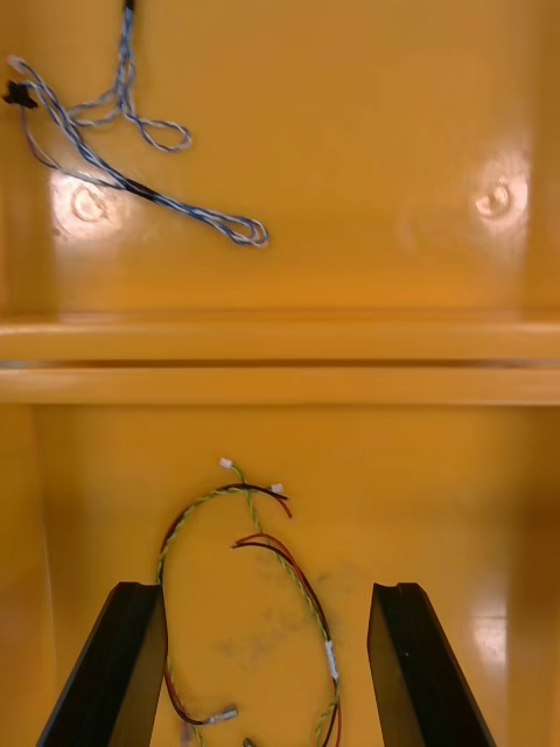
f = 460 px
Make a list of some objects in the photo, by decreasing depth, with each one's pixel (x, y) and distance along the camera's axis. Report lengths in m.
blue white twisted cable: [242, 230]; 0.237 m
yellow plastic bin: [390, 358]; 0.182 m

